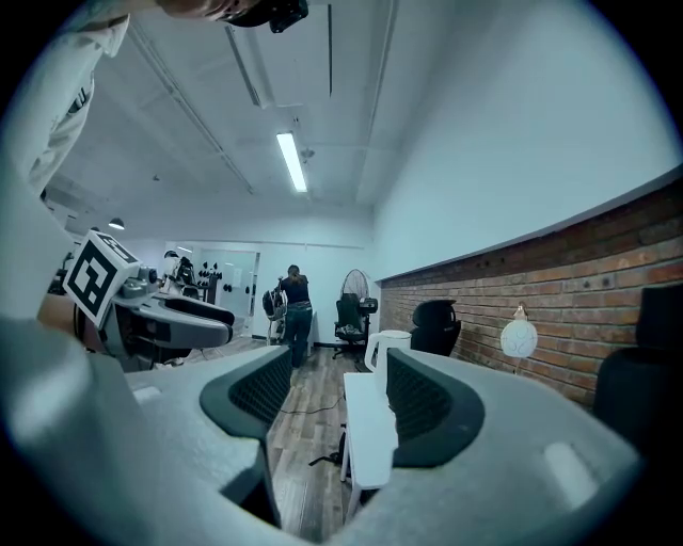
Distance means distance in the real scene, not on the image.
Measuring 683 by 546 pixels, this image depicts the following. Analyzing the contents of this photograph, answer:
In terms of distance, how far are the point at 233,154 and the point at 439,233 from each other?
11.294 feet

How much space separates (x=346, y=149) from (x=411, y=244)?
1.784 metres

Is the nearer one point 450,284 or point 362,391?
point 362,391

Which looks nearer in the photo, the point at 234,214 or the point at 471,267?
the point at 471,267

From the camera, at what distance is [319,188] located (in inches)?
125.74

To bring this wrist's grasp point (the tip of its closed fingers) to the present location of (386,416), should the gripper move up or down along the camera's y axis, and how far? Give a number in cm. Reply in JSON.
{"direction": "down", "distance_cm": 45.7}

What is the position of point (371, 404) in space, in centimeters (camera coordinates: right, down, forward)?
(12.8, 51.6, 50.9)

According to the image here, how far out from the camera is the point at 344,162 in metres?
2.430

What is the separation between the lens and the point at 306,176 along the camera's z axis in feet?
9.274

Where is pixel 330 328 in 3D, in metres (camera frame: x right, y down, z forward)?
(-0.168, 1.204, 3.196)

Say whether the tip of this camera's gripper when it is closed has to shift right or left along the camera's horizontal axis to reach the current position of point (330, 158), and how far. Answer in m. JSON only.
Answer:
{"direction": "left", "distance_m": 0.127}

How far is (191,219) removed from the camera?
11.400 ft

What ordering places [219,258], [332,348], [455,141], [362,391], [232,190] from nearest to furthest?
[362,391]
[455,141]
[332,348]
[232,190]
[219,258]

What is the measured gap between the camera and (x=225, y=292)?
496.2 cm

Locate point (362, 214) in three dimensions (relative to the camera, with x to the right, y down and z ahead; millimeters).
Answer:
(538, -1257, 3533)

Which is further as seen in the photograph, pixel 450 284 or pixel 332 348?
pixel 332 348

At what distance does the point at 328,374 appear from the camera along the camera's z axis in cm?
203.0

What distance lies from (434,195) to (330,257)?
2.493m

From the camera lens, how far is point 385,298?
9.353 ft

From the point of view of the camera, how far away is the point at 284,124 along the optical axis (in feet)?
5.838

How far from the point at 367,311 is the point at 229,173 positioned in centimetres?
390.5

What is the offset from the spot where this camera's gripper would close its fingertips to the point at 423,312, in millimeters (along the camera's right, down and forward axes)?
(496, 195, 751)

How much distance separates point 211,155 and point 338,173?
241.2 cm

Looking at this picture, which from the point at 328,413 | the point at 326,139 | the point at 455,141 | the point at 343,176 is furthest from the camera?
the point at 343,176

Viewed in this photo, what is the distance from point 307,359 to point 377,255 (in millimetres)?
2272

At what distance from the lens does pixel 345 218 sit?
3526 millimetres

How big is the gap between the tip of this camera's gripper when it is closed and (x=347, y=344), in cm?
336.0
